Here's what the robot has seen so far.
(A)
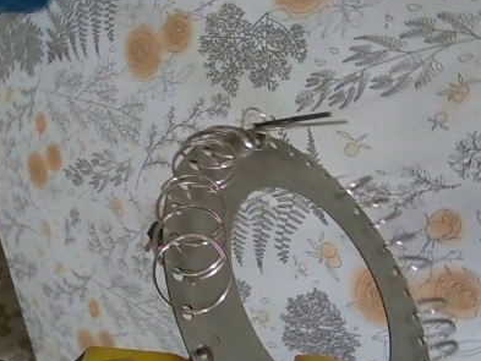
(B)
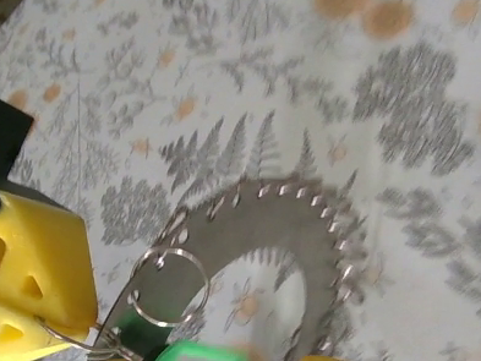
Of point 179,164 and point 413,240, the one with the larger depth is point 179,164.
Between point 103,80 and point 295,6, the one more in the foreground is point 295,6.
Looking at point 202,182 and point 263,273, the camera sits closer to point 263,273.
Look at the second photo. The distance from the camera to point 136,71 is 39.3 cm.
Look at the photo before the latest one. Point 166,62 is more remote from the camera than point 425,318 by 8.7 cm.
